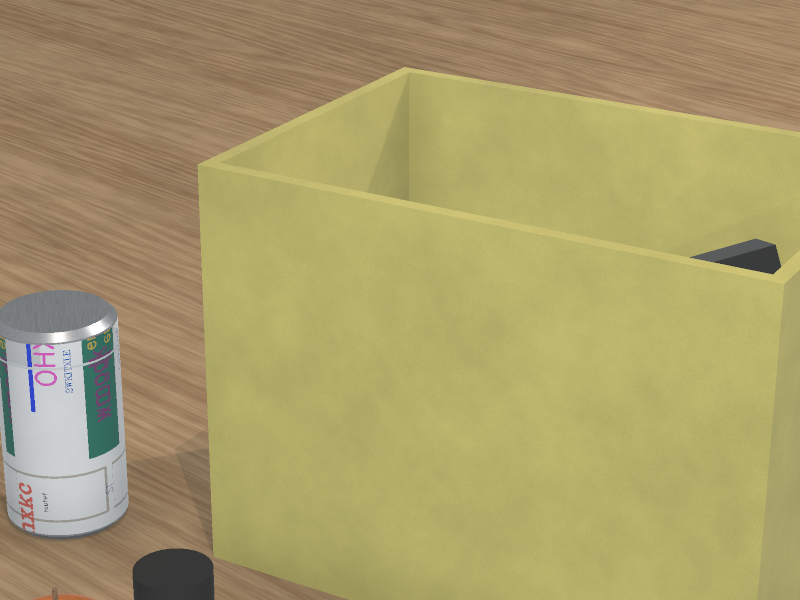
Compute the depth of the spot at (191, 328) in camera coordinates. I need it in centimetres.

131.0 cm

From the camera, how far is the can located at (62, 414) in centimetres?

101.5 cm

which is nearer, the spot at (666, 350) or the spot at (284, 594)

the spot at (666, 350)

